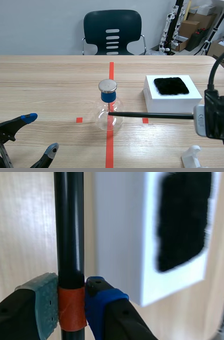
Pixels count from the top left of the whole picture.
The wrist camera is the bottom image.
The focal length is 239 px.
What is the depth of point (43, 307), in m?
0.106
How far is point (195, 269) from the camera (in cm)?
27.3
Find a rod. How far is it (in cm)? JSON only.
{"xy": [67, 224], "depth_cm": 10.8}
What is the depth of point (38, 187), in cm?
22.3
